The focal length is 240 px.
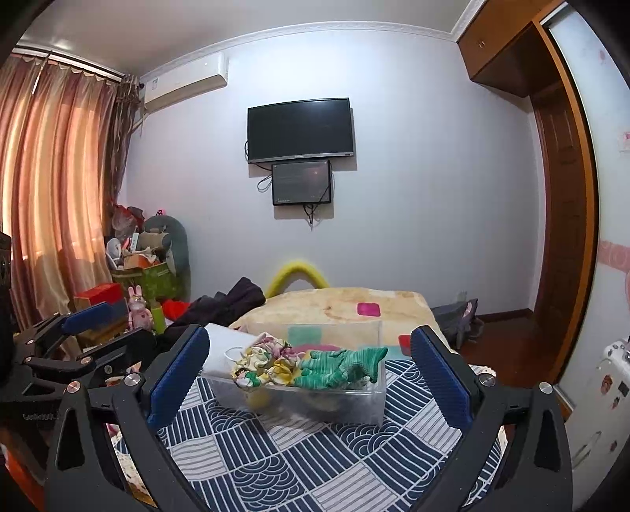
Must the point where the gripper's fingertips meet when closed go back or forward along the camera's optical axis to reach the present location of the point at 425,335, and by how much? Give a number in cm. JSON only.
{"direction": "back", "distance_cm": 2.4}

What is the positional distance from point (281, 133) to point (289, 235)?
71.7 centimetres

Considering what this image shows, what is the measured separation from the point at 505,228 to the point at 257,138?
6.594ft

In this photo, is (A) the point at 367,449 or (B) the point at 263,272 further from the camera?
(B) the point at 263,272

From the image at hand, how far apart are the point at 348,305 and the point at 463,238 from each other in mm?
1223

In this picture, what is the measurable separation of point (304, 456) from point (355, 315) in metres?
0.63

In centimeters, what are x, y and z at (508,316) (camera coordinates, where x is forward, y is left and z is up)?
(158.9, -179.4, -47.9)

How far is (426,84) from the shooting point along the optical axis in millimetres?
1309

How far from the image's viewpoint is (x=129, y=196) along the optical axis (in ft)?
5.87

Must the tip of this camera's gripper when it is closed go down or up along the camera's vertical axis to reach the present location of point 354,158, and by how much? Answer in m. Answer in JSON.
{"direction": "up", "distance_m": 0.738}

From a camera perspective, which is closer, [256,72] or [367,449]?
[367,449]

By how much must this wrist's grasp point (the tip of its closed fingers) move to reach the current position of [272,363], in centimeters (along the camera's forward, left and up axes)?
(17.3, 4.9, -9.7)

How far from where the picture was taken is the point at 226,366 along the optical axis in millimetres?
310

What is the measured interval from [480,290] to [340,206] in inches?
51.92

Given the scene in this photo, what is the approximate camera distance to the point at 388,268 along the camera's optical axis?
5.429ft

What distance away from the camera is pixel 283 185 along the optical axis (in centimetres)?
155.2

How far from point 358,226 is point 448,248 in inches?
27.55

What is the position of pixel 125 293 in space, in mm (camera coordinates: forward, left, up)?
(1057, 1008, -169)

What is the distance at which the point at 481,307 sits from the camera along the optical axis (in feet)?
5.33

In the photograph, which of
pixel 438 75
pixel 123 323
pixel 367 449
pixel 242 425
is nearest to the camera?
pixel 367 449

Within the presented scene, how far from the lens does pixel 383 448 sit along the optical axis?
0.730ft

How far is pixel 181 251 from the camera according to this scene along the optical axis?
5.528ft

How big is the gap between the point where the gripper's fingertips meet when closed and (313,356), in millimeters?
207

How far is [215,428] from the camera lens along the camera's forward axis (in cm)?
27.9

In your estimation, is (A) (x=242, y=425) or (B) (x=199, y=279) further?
(B) (x=199, y=279)

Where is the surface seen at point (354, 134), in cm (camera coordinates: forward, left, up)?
(148.3, -31.4, 87.0)

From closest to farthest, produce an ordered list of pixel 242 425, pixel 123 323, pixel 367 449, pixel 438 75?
pixel 367 449
pixel 242 425
pixel 123 323
pixel 438 75
